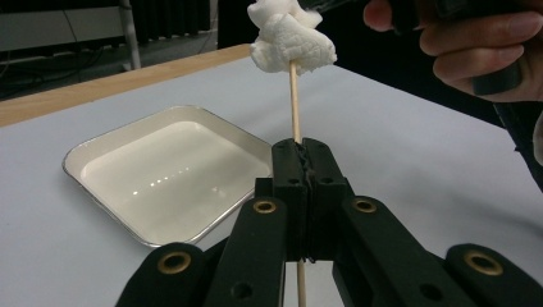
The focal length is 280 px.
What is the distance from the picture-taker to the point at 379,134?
365 mm

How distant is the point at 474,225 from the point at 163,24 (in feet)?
7.503

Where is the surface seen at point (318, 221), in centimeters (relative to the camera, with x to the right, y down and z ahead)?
(1.3, 2.0, 8.0)

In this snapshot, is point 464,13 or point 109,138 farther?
point 109,138

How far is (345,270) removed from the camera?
0.245 ft

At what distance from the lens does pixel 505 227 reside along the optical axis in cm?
26.4

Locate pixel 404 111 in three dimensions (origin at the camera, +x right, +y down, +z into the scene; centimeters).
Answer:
(20.4, -6.5, 42.6)

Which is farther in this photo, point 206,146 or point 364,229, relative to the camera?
point 206,146

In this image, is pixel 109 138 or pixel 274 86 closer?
pixel 109 138

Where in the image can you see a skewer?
[295, 96]

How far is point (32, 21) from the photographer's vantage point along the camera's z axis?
4.248ft

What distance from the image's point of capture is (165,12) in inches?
78.65

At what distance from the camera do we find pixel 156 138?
0.297m

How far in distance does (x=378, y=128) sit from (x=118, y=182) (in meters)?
0.316

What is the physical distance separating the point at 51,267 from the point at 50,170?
103mm

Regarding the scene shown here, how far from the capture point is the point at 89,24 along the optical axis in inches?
56.76

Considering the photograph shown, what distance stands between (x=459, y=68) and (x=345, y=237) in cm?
15.5

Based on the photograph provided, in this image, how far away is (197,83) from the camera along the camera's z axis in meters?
0.413
